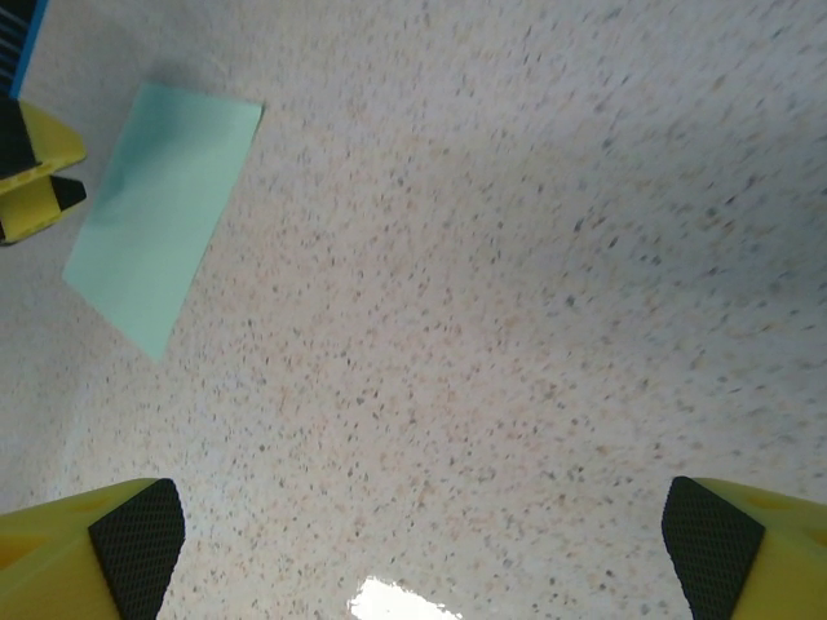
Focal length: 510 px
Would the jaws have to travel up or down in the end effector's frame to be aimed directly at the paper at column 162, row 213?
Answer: Down.
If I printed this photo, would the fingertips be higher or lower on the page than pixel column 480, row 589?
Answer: Higher.
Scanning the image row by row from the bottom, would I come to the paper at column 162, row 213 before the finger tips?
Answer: No.
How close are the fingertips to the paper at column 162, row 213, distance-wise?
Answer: About 36.6 centimetres.
